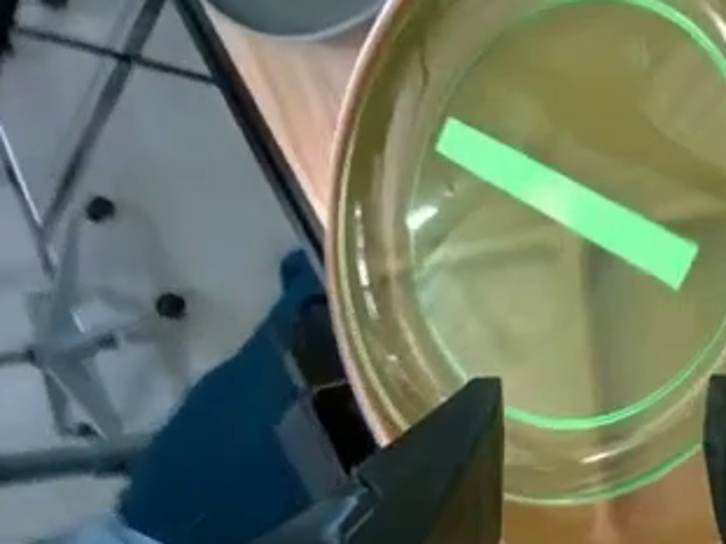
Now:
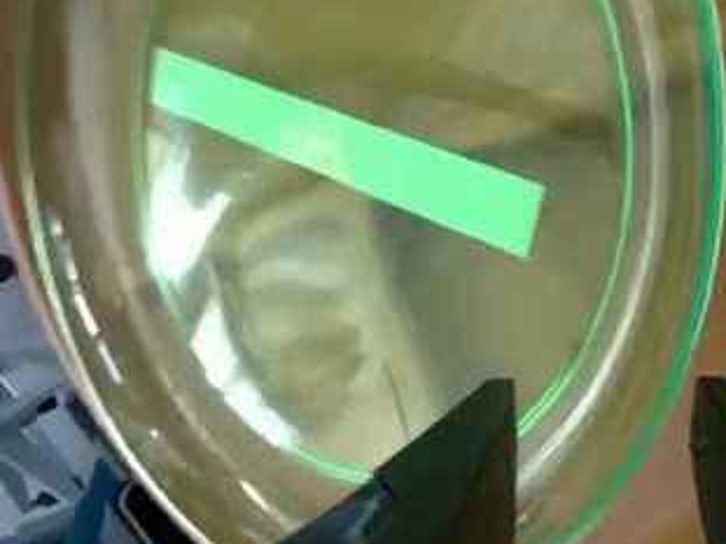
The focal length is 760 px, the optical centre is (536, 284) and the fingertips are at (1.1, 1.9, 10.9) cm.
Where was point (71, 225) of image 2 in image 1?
[367, 215]
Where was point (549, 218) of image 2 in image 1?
[697, 270]
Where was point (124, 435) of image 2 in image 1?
[371, 355]
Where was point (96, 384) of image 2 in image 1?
[358, 316]
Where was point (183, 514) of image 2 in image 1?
[394, 411]
